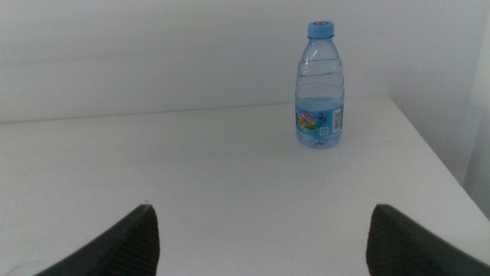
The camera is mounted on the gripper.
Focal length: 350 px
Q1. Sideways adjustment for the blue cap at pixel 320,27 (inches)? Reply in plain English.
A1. The TCP must translate sideways to align with the blue cap at pixel 320,27, by 3.4 inches to the right.

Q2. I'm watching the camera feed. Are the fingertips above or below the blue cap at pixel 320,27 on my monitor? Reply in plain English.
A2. The fingertips appear below the blue cap at pixel 320,27 in the photo.

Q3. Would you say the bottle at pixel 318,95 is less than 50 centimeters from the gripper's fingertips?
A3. Yep.

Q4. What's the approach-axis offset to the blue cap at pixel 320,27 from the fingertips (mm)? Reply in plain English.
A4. Measured along the approach axis, the fingertips are short of the blue cap at pixel 320,27 by 348 millimeters.

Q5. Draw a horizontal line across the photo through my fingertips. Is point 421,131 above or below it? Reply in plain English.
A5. In the photo, point 421,131 is above the fingertips.

